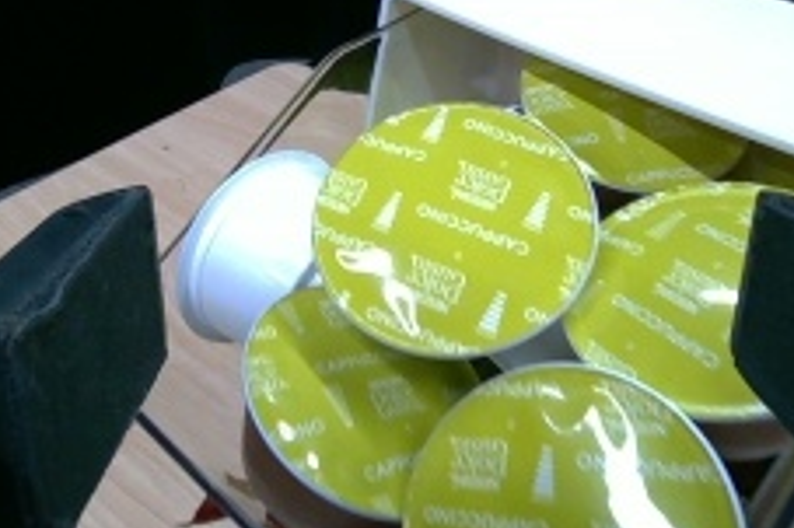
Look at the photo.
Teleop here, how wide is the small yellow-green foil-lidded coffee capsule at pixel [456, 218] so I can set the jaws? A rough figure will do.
0.05 meters
